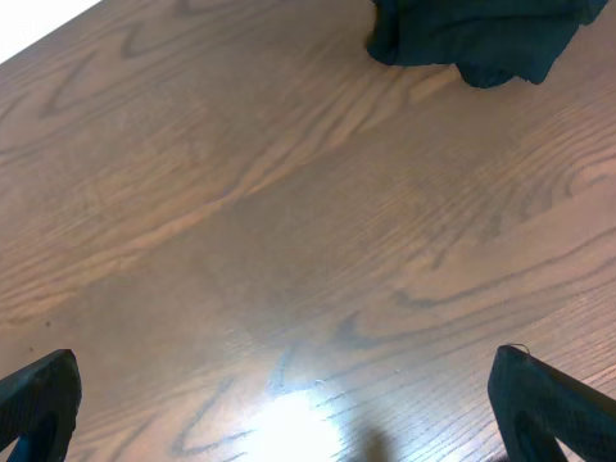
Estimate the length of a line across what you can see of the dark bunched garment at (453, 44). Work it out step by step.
Physical size ≈ 20.7 cm
Opposite edges: (367, 44), (567, 44)
Size in the image = 567 - 367 = 200 px
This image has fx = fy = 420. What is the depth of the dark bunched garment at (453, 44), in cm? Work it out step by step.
Distance from the camera = focal length · physical size / size in the image = 420 · 20.7 / 200 = 43.5 cm
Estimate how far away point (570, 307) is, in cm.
43.5
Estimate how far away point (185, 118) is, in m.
0.53
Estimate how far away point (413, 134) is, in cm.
48.4
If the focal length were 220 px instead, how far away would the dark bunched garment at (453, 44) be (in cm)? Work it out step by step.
Distance from the camera = focal length · physical size / size in the image = 220 · 20.7 / 200 = 22.8 cm
